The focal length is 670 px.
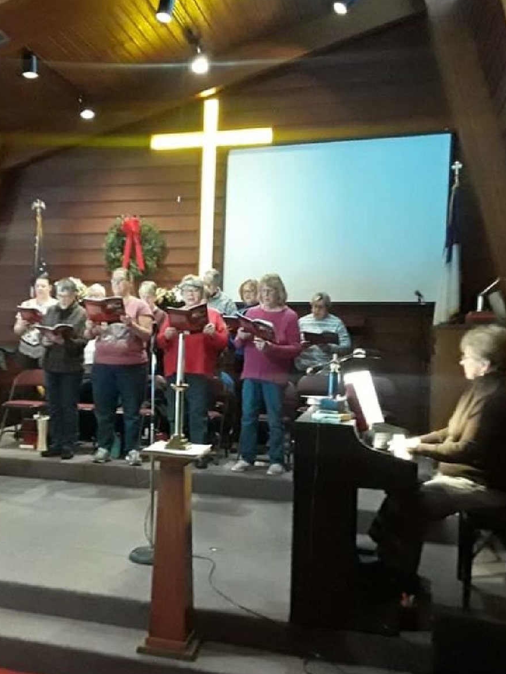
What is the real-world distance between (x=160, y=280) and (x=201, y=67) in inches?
75.3

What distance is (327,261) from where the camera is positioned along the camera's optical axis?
5.76m

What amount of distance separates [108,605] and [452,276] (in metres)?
3.55

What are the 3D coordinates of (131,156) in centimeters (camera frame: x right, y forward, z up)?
(-117, 647, 175)

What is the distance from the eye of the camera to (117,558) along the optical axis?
2.92 meters

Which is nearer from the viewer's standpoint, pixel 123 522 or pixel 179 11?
pixel 123 522

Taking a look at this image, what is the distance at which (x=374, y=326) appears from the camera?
18.6 ft

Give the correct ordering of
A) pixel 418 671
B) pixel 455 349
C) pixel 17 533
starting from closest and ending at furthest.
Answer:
pixel 418 671
pixel 17 533
pixel 455 349

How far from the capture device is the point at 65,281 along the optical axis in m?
4.33

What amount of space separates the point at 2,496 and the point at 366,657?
249 cm

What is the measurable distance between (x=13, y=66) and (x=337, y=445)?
14.1 feet

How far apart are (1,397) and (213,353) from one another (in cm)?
305

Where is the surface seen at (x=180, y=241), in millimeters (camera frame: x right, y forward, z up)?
(-679, 6250, 899)

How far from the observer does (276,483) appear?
385 cm

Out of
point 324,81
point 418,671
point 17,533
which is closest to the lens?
point 418,671

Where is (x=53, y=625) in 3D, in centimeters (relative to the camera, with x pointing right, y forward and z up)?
(-76, 253, -110)

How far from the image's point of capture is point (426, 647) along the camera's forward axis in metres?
2.24

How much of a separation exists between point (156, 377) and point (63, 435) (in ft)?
2.37

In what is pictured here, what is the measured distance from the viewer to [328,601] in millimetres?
2315

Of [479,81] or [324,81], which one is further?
[324,81]

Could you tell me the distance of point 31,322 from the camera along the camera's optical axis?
410 cm

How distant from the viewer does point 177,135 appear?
5.95 metres

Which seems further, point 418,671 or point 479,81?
point 479,81
